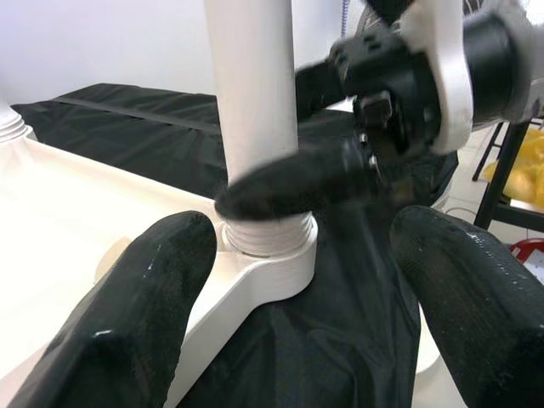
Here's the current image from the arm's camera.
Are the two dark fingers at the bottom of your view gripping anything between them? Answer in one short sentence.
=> No, nothing is gripped between those two fingers.
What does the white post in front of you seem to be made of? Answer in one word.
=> Plastic
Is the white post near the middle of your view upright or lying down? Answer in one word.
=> Upright
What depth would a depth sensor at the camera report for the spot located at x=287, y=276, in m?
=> Approximately 0.175 m.
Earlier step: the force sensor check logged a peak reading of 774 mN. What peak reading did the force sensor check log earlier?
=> The force sensor check logged a peak reading of 774 mN.
